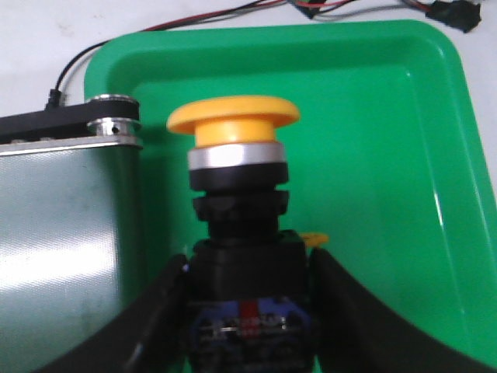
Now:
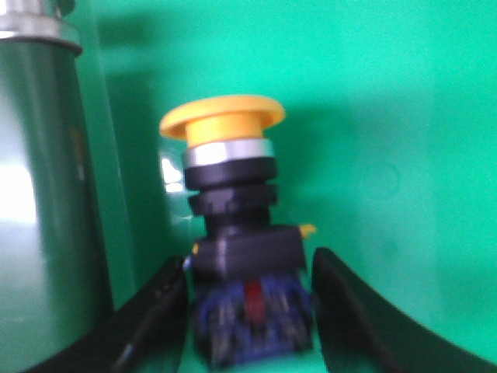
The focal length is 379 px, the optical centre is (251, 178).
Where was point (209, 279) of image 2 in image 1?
moved
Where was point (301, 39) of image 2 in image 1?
hidden
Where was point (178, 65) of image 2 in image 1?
[185, 154]
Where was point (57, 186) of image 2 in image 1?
[133, 212]
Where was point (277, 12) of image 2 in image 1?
hidden
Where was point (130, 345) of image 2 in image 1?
on the gripper
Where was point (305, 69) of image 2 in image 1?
hidden
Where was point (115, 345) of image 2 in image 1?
on the gripper
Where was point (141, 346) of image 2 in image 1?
on the gripper
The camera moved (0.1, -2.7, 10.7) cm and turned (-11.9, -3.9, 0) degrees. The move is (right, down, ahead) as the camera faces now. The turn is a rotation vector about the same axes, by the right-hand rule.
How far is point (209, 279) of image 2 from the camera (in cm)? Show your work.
Same point in image 1: it moved, so can't triangulate
Depth by eye ≈ 9.7 cm
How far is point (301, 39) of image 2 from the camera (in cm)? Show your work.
Same point in image 1: hidden, so can't triangulate
Depth by eye ≈ 16.0 cm
